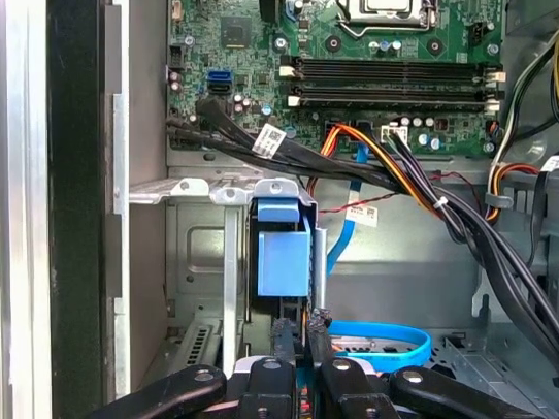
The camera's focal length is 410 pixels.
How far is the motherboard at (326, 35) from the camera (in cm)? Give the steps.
Physical size ≈ 24.2 cm
Edges: (171, 31), (500, 40)
Size in the image = √((500 − 171)² + (40 − 31)²) = 329 px
Depth = focal length × physical size ÷ size in the image = 410 × 24.2 ÷ 329 = 30.2 cm
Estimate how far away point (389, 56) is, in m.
0.298
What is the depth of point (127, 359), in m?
0.156
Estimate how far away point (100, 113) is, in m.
0.145
